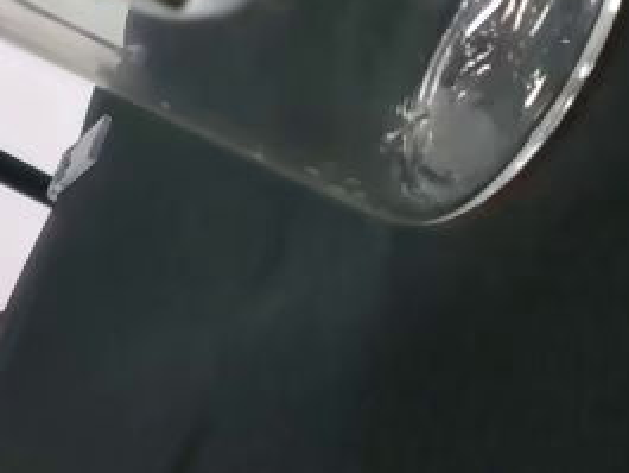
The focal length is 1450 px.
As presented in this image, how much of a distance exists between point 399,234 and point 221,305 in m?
0.07

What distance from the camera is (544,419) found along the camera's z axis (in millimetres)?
162

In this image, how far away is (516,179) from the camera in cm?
19.2

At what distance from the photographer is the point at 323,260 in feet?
0.80

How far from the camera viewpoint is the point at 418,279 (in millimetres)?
207

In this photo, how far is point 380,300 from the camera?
215mm

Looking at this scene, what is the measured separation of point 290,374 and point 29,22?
7.8cm

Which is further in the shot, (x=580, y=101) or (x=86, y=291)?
(x=86, y=291)

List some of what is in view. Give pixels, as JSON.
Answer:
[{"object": "beaker", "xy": [485, 39]}]

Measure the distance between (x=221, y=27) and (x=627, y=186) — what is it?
2.38 inches

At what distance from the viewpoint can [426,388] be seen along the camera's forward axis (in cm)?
19.1

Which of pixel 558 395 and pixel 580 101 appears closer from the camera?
pixel 558 395

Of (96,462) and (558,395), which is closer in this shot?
(558,395)

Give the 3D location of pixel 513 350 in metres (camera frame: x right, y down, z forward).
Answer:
(0.024, 0.014, 0.174)

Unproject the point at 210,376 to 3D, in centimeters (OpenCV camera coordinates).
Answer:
(-1.9, 2.6, 27.1)

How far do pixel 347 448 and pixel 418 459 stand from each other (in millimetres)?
22

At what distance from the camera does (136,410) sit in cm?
30.4

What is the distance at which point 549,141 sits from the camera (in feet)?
0.62
